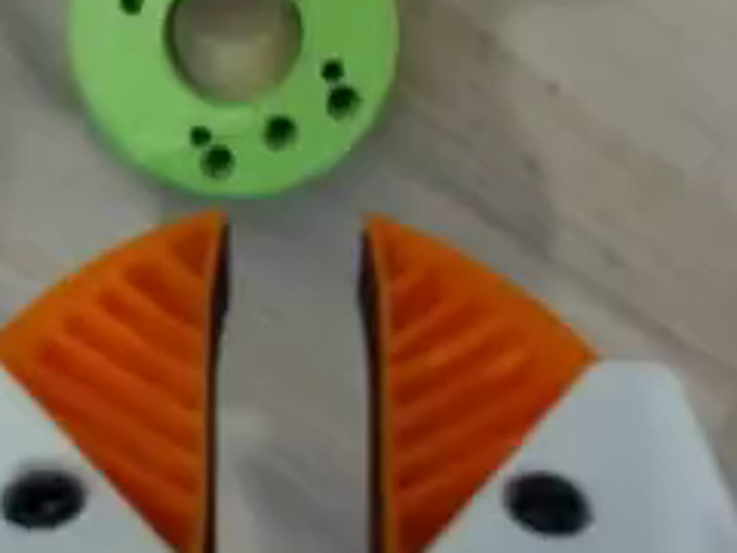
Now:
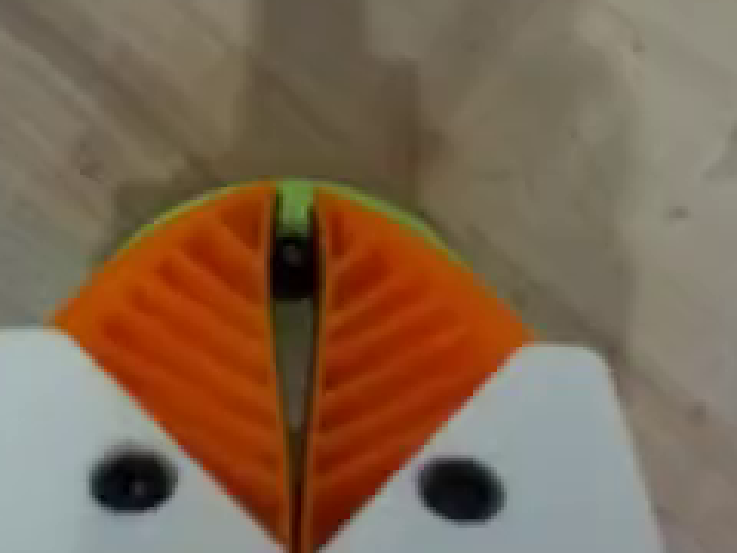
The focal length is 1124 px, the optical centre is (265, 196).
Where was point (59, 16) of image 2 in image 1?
out of view
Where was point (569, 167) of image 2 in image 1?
out of view
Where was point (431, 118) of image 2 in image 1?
out of view
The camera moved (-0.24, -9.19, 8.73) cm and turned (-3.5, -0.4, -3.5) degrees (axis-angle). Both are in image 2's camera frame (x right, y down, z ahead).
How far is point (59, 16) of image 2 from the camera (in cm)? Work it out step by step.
In image 1: out of view, so can't triangulate
Depth by eye ≈ 21.0 cm
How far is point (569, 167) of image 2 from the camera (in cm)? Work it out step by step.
In image 1: out of view, so can't triangulate
Depth by eye ≈ 21.7 cm
